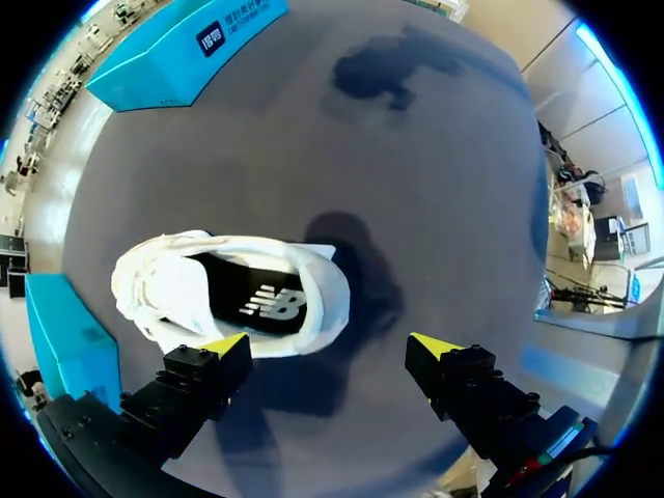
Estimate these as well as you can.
The 3D distance between the spot at pixel (309,218) and the spot at pixel (263,133) comes to 13.0 cm.
The scene depth at the spot at pixel (252,277) is 19.0 cm.
The distance between the lens and the spot at pixel (310,165) is 23.6 cm.
From the spot at pixel (213,147) to the spot at pixel (458,329) it is 39.1 cm.
The straight-line distance between the spot at pixel (252,277) and the spot at pixel (310,165) is 14.0 cm.
From the lens, the spot at pixel (458,329) is about 23.0 cm away.
